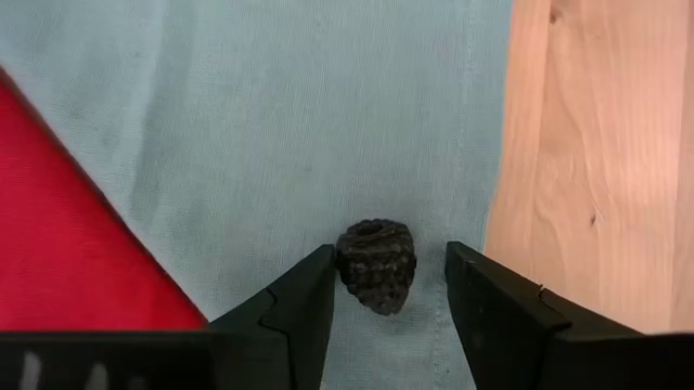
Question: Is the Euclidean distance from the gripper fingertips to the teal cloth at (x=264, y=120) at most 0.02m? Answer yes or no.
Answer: No

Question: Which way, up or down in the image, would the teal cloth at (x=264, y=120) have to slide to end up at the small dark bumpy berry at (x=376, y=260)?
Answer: Down

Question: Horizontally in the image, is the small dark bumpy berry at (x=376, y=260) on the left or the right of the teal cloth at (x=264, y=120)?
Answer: Right

